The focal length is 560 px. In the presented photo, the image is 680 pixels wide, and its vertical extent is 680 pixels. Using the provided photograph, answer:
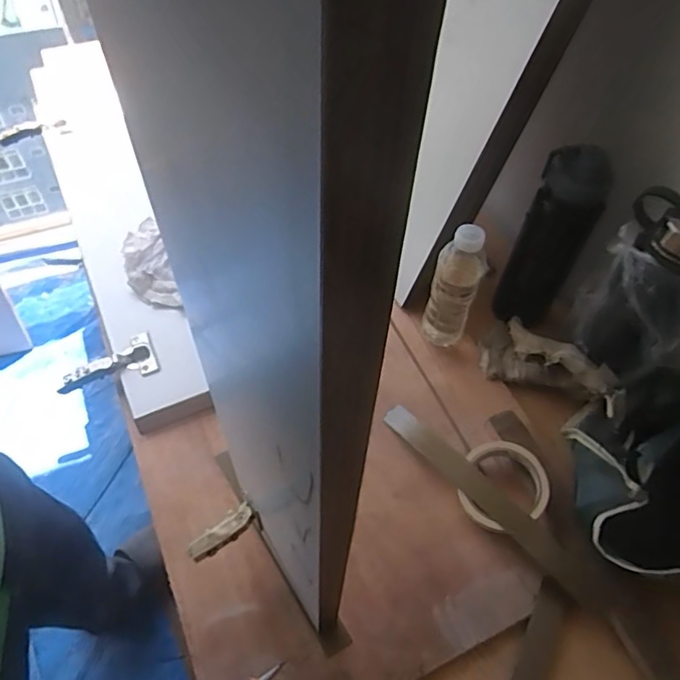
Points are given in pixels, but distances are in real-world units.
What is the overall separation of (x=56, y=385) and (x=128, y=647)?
66.7 cm

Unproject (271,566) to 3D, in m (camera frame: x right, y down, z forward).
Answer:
(-0.071, 0.236, 0.579)

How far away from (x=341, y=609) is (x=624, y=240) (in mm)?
488

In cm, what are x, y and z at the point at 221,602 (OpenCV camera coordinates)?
(-12.0, 26.6, 56.3)

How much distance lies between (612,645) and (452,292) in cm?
39.6

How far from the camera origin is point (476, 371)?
0.734m

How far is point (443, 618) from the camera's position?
1.841 ft

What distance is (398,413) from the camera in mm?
683

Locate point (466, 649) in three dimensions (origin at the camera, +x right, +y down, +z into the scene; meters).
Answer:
(0.125, 0.304, 0.546)

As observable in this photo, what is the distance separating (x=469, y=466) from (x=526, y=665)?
199mm

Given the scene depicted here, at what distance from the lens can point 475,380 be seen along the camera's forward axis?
0.728 m

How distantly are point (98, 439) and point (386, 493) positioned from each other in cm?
92.6

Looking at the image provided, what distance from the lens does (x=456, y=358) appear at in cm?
75.2

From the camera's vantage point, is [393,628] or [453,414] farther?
[453,414]

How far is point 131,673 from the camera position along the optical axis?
1.047 metres

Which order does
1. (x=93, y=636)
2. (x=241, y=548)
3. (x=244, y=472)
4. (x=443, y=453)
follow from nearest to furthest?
1. (x=244, y=472)
2. (x=241, y=548)
3. (x=443, y=453)
4. (x=93, y=636)

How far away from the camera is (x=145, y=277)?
0.757m

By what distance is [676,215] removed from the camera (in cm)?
55.4

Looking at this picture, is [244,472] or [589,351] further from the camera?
[589,351]

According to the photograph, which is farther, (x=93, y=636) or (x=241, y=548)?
(x=93, y=636)

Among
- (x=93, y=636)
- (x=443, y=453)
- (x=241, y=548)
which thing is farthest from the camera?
(x=93, y=636)

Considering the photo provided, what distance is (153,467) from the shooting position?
0.640 m

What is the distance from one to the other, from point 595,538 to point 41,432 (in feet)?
4.043
